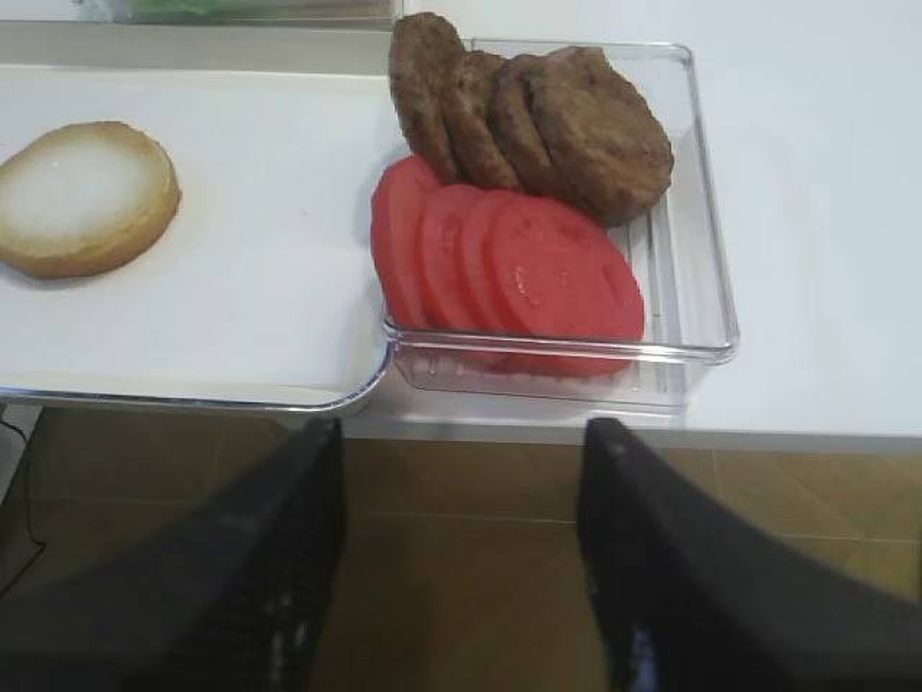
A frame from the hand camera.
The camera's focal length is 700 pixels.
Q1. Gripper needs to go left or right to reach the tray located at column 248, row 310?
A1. Left

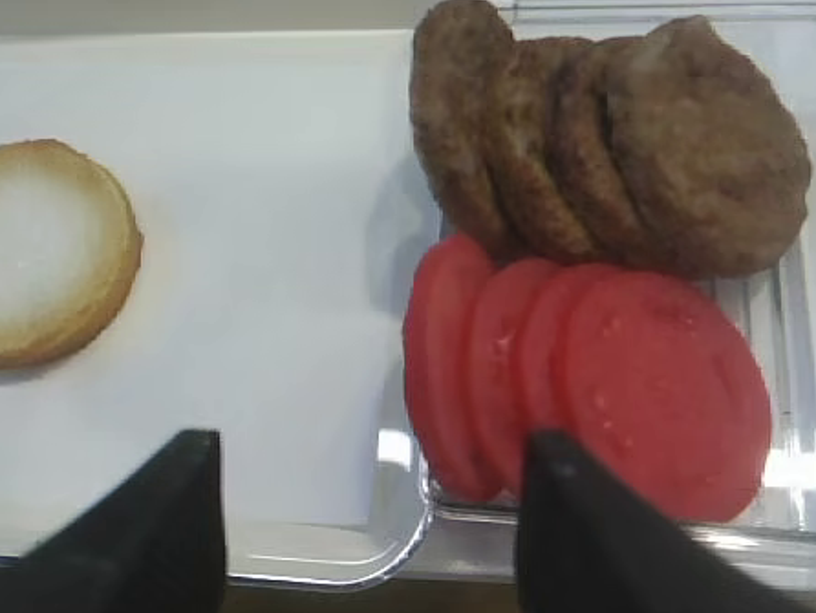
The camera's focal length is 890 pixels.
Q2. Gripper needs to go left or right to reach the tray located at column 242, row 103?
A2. Left

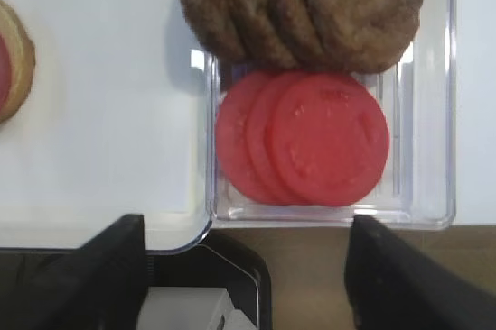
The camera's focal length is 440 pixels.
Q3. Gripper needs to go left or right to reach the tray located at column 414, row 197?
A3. Right

